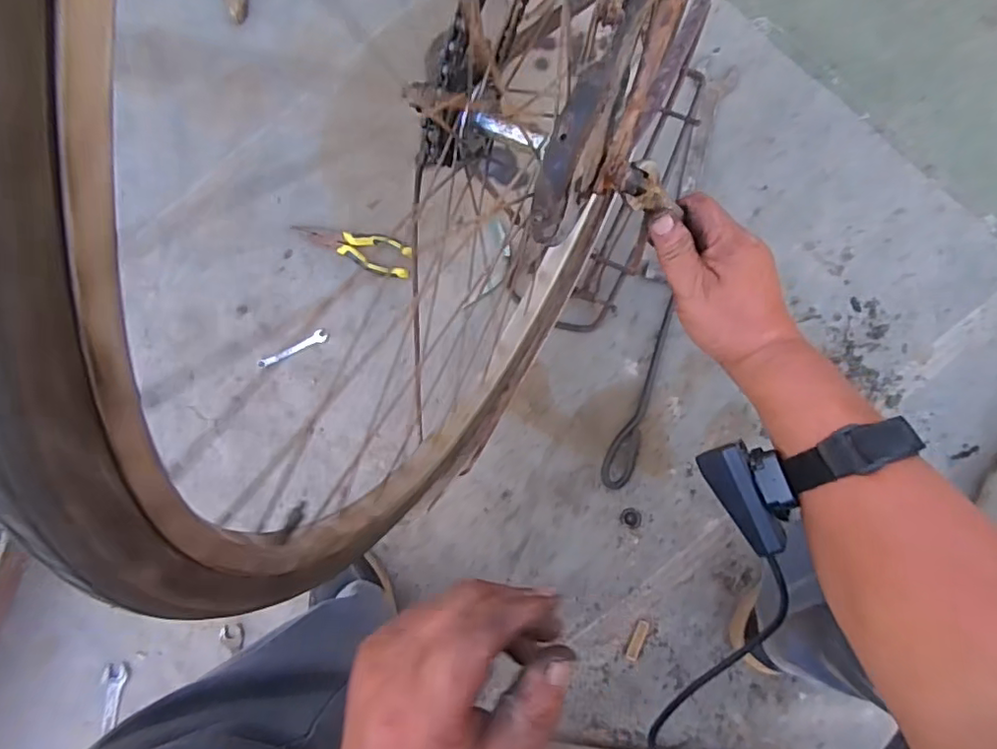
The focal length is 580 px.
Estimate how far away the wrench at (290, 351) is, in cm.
83.4
